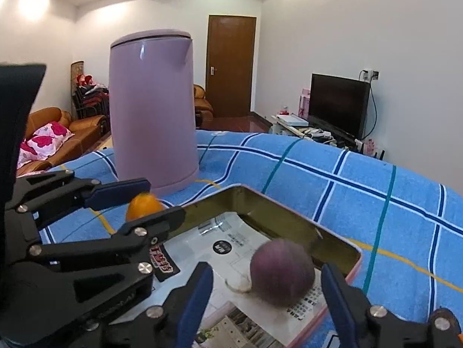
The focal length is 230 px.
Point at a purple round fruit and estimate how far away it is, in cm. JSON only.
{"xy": [282, 277], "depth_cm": 14.7}
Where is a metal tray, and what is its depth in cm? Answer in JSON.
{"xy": [338, 246], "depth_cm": 18.5}
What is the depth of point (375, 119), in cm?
150.3
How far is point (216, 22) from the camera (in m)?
3.077
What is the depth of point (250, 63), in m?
3.744
